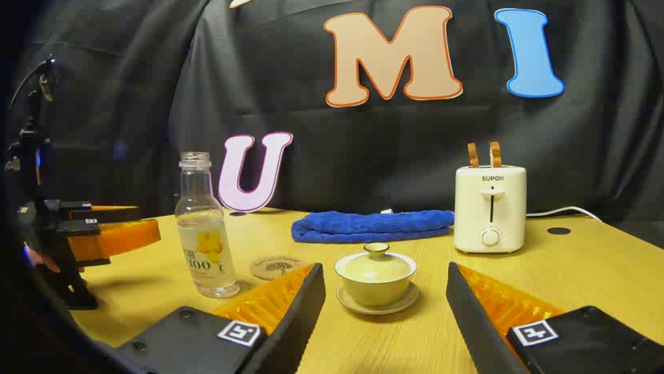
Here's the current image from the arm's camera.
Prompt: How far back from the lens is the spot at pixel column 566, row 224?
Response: 42.2 centimetres.

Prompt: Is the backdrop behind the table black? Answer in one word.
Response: Yes

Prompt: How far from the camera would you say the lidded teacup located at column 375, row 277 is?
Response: 25.0 centimetres.

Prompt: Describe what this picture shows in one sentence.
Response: A robot gripper with two orange-padded jaws faces a lidded teacup on a wooden table, with a bottle, a blue towel and a white toaster nearby and large letters against a black cloth backdrop.

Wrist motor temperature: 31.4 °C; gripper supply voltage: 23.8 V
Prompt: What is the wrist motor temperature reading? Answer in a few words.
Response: 31.4 °C

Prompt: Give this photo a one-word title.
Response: Tabletop

